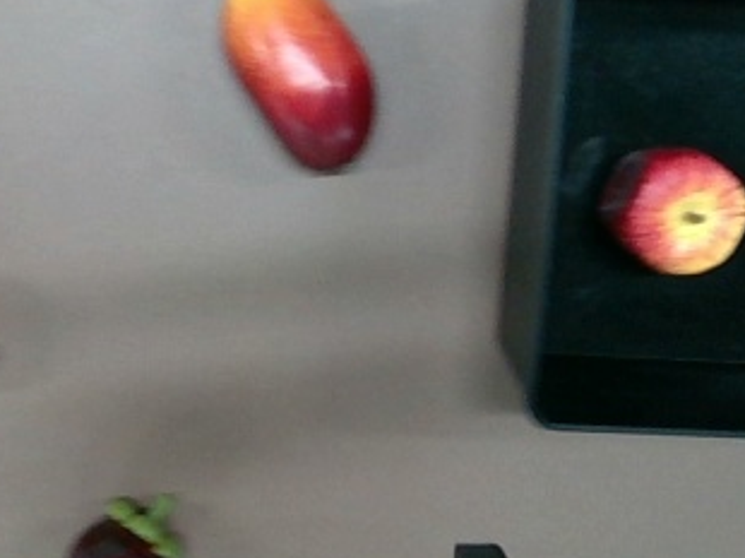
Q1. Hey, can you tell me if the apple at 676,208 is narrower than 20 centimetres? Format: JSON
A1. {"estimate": true}

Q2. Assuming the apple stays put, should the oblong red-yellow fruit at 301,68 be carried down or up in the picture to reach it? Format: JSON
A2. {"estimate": "down"}

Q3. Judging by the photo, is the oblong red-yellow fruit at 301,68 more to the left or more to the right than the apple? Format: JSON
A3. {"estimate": "left"}

